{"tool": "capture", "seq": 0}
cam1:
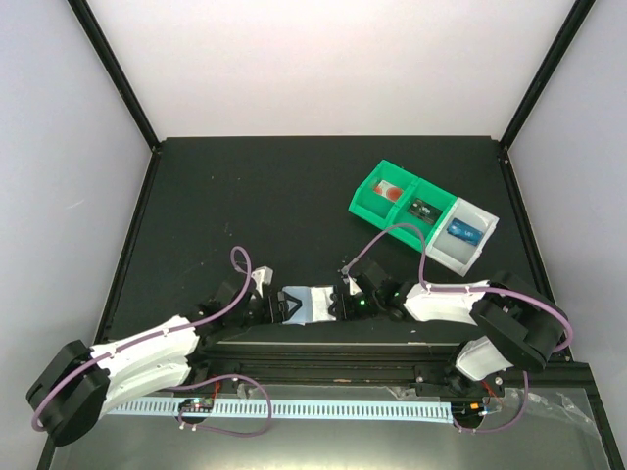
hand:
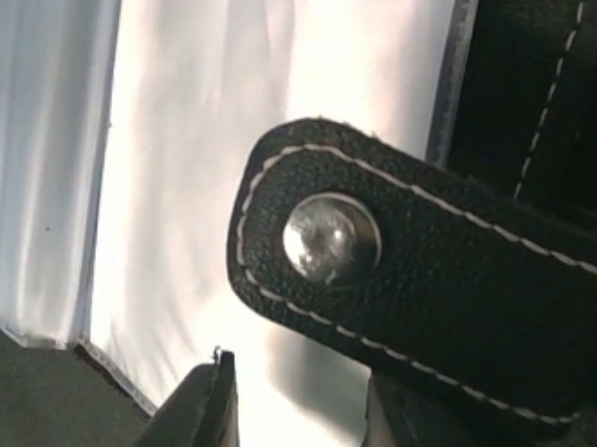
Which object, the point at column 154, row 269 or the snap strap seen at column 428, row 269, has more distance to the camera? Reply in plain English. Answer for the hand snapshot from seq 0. I think the point at column 154, row 269.
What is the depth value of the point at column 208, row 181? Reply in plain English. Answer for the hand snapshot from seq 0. About 109 mm.
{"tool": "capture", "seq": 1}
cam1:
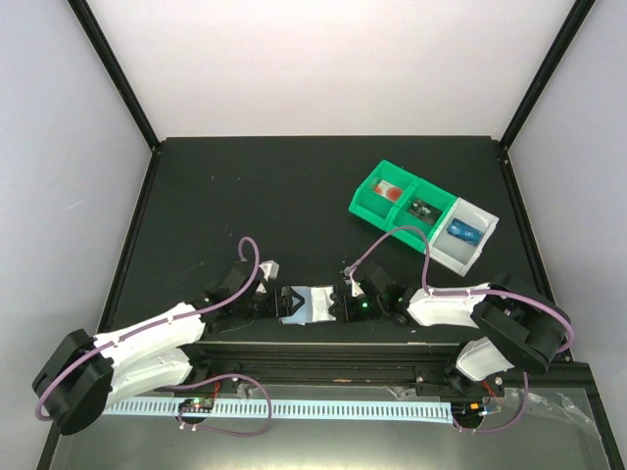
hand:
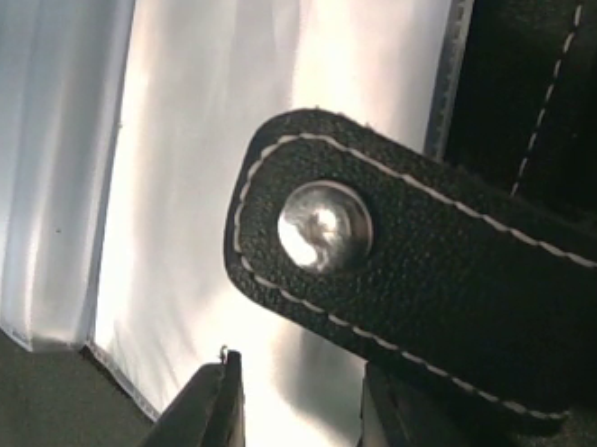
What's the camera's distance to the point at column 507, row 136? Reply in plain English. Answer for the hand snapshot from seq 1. It's roughly 86 mm from the lens.
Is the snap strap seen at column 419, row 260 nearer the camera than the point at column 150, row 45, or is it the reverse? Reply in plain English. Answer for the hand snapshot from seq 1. The snap strap seen at column 419, row 260 is in front.
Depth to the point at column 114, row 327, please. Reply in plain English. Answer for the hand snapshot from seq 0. 131 mm.
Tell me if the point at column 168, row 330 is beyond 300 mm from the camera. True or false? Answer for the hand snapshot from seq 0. False.
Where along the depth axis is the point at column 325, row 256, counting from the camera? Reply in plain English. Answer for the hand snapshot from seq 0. It's 67 mm away.
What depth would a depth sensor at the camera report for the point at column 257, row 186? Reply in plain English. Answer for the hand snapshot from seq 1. About 75 mm from the camera.
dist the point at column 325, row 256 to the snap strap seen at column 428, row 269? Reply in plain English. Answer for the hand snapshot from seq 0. Roughly 10 mm.
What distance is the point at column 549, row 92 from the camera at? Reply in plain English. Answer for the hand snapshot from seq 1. About 83 mm.
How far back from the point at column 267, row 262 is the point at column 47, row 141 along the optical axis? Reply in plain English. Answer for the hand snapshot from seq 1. Looks like 52 mm.
